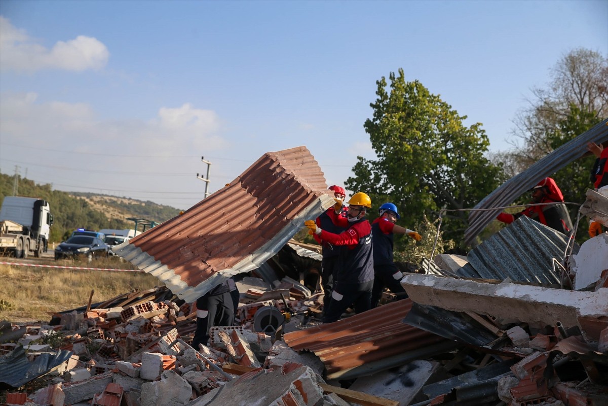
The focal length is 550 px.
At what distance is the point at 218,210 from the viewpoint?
6488 millimetres

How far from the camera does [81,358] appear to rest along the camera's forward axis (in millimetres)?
6906

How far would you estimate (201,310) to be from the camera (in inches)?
228

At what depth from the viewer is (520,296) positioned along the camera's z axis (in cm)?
401

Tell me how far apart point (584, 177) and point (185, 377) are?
50.8 ft

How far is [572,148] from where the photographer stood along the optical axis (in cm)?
765

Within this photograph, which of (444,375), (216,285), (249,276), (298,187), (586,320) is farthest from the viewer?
(249,276)

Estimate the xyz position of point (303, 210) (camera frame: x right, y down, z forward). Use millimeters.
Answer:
(-8, 87, 6102)

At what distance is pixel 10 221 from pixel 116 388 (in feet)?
76.3

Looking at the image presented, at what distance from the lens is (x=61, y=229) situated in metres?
53.2

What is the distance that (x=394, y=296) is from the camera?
7.56m

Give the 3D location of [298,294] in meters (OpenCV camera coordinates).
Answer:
(-0.09, 1.58, 9.61)

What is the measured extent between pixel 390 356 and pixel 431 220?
14395mm

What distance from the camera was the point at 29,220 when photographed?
88.4ft

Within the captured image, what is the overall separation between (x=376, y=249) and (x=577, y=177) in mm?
12313

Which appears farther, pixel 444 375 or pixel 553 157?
pixel 553 157

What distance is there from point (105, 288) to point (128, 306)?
537 cm

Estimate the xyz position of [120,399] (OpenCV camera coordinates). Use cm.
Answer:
(-151, 162, 455)

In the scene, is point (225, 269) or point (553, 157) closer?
point (225, 269)

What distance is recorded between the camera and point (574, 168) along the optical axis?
56.5 ft

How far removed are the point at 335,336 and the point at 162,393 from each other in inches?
64.3

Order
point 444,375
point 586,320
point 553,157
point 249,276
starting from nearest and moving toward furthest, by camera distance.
point 586,320 < point 444,375 < point 553,157 < point 249,276

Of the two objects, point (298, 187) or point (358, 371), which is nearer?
point (358, 371)
